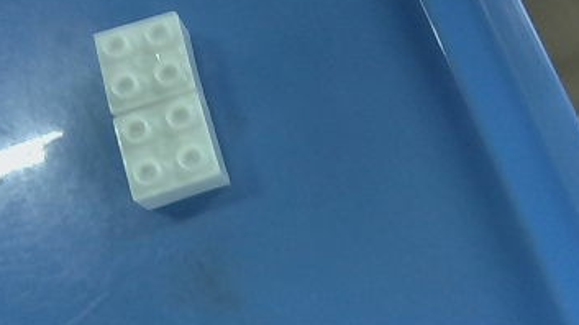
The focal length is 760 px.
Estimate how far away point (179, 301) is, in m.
0.272
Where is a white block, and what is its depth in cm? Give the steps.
Pixel: (155, 96)
Opposite edges: (134, 24), (183, 197)
Span in the image = √((183 − 134)² + (197 − 24)²) = 180 px
True span ≈ 6.6 cm
Depth = focal length × true span ÷ span in the image = 760 × 6.6 ÷ 180 = 27.9 cm
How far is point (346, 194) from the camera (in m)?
0.276
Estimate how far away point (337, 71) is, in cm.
28.8
